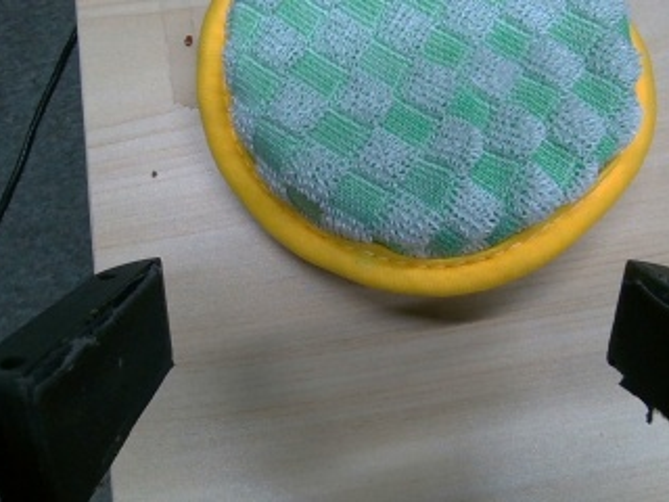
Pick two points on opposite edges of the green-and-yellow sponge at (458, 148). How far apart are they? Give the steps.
Real span ≈ 11.2 cm
Edges: (212, 148), (649, 148)
Span in pixels = 649 - 212 = 437 px
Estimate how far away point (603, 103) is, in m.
0.105
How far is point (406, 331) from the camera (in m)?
0.124
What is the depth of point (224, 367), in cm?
12.2
